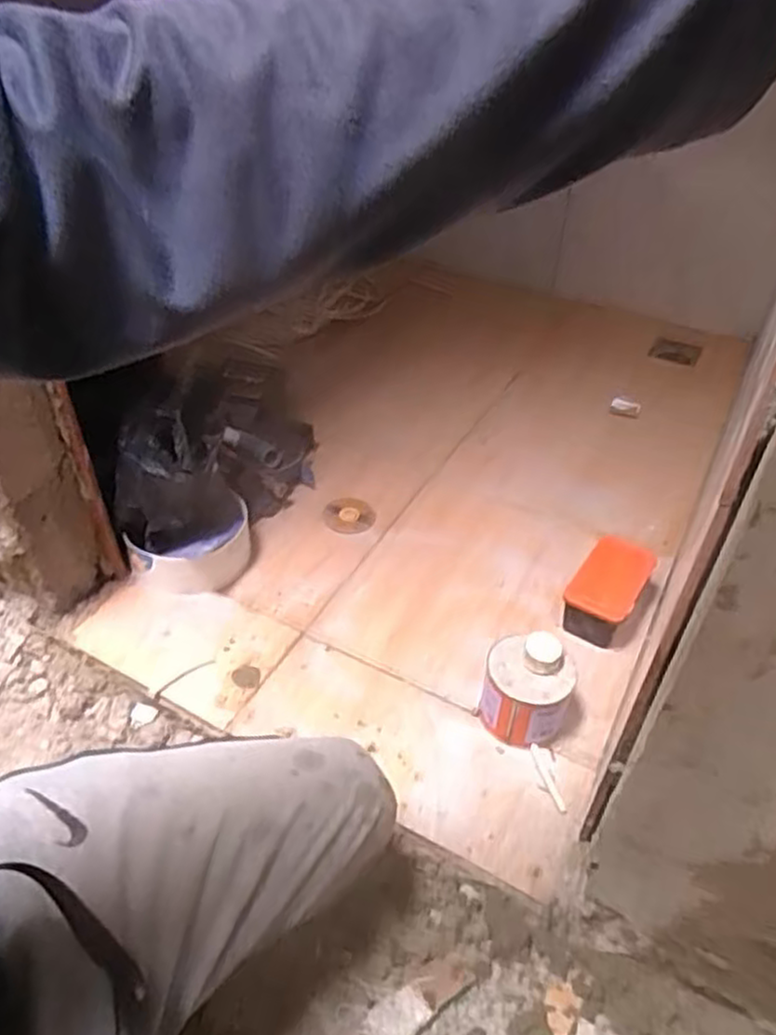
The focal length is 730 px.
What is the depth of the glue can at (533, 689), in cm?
84.9
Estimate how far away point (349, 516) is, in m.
1.170
